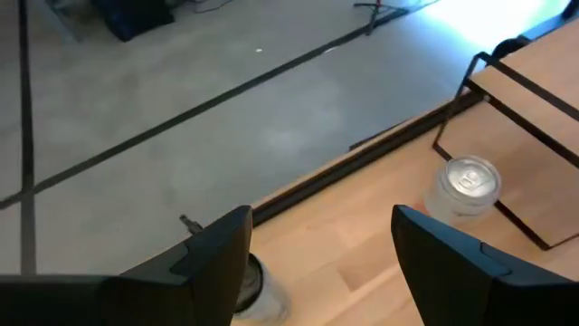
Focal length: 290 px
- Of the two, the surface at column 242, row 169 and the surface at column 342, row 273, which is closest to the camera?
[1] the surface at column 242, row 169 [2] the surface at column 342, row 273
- 2
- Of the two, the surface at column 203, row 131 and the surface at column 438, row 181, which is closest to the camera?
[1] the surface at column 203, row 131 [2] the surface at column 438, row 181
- 2
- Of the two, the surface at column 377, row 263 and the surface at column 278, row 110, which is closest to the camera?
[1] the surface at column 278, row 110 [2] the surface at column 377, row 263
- 2
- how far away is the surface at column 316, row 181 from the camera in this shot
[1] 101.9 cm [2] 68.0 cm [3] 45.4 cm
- 3
